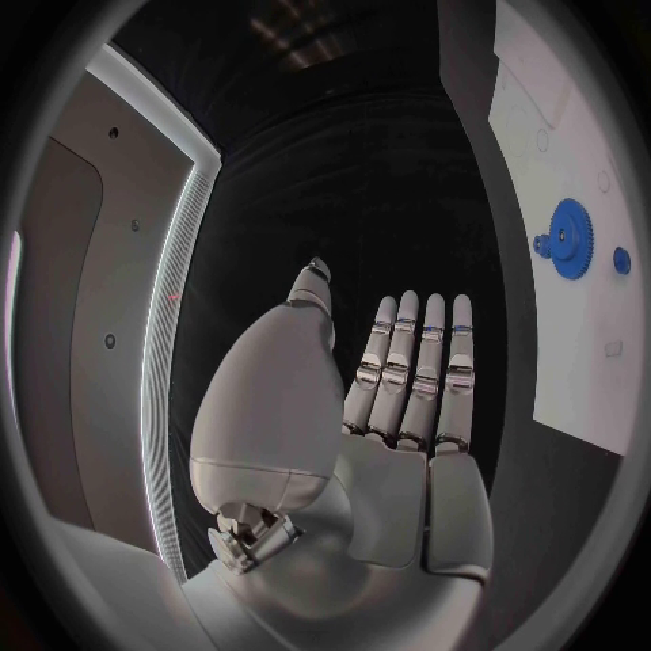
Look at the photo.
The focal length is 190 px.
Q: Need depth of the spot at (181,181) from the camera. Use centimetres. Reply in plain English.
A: From the viewpoint of this photo, the spot at (181,181) is 81.6 centimetres away.
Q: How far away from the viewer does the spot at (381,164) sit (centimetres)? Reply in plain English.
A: The depth of the spot at (381,164) is 54.3 centimetres.
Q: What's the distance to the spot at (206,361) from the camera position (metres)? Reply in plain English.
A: Relative to the camera, the spot at (206,361) sits at a depth of 0.709 metres.
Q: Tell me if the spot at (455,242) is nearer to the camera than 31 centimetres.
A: no
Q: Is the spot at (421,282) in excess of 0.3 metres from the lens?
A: yes
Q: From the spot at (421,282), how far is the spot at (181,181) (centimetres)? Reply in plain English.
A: A straight line from the spot at (421,282) to the spot at (181,181) would be 139.3 centimetres long.
